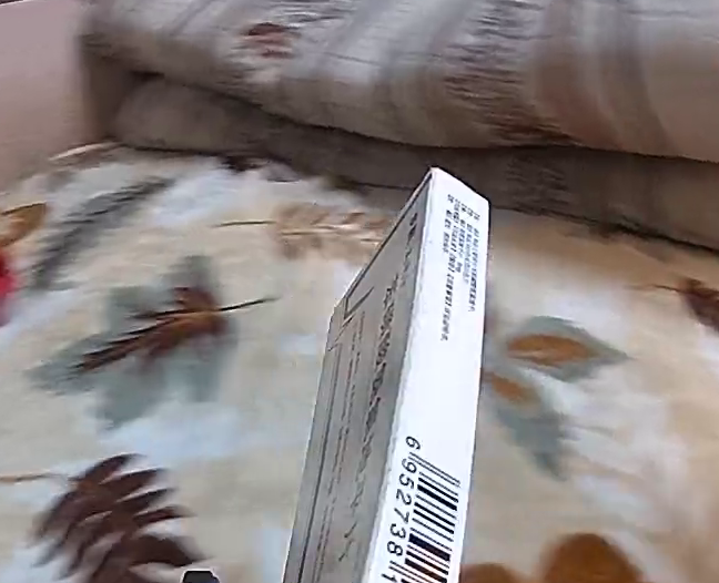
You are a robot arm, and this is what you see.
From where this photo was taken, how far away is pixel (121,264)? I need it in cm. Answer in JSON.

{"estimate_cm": 45.0}

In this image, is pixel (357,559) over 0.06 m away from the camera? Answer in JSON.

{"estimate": true}

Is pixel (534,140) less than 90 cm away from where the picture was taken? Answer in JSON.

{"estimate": true}

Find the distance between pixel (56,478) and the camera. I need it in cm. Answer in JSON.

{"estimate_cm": 25.7}

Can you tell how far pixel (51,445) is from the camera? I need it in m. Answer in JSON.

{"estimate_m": 0.278}

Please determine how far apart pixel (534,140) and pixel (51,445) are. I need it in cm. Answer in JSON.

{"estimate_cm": 40.8}

